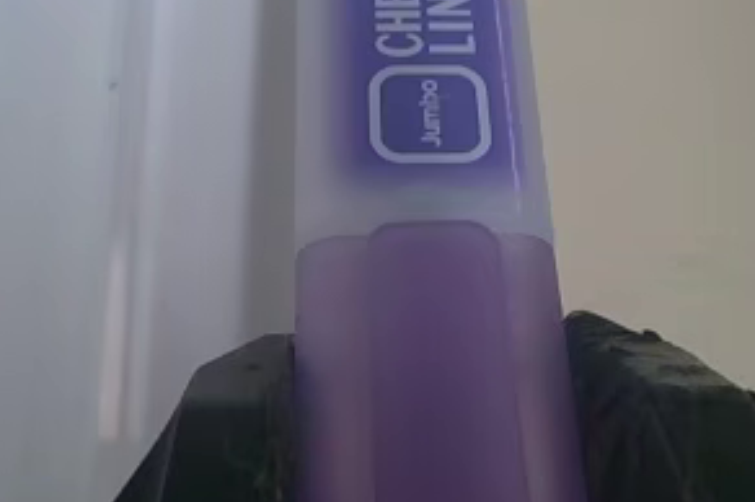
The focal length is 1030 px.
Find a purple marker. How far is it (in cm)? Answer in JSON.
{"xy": [440, 464], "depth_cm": 8.4}
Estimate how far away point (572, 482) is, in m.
0.09
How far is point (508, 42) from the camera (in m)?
0.10
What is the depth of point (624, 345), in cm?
8.6
